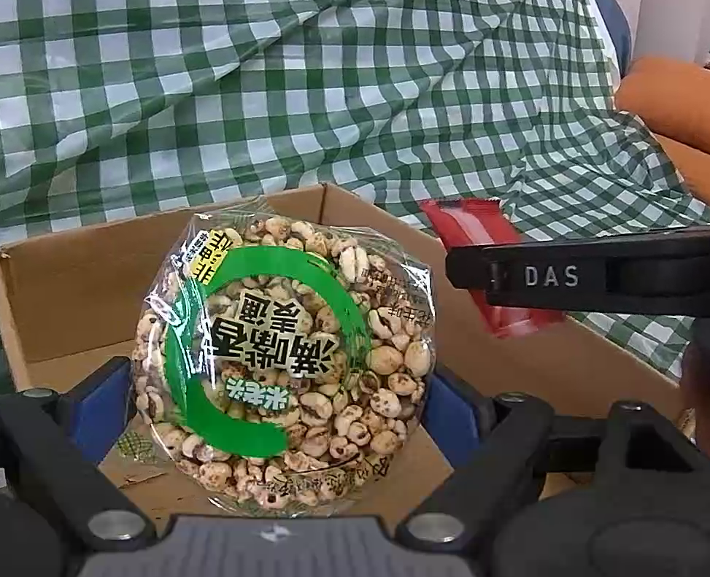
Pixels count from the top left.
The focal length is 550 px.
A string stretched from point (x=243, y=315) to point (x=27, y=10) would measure 52.2 centimetres.
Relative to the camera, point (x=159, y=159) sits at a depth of 57.3 centimetres.
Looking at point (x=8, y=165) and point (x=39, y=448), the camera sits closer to point (x=39, y=448).
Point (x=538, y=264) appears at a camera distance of 16.5 centimetres.
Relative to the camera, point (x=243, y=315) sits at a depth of 12.6 centimetres.
